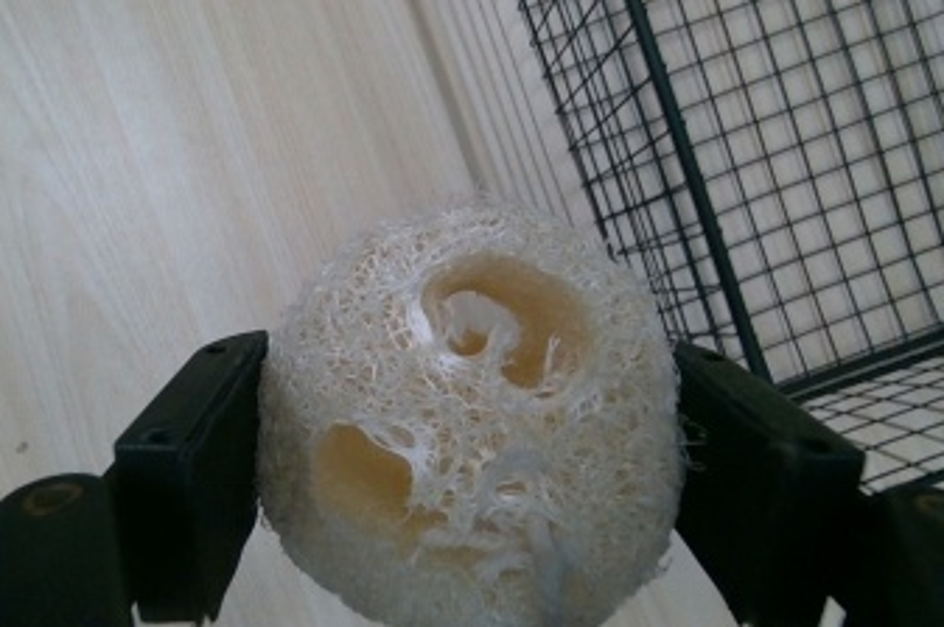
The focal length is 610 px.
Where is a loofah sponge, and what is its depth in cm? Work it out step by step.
Pixel: (472, 457)
Endpoints: (260, 401), (679, 439)
Apparent span = sqrt((679 - 260)^2 + (439 - 401)^2) = 421 px
Actual span ≈ 5.7 cm
Distance from the camera = focal length * actual span / apparent span = 610 * 5.7 / 421 = 8.3 cm
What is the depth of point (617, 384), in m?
0.08
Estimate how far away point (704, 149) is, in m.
0.21
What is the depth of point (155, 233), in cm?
21.5
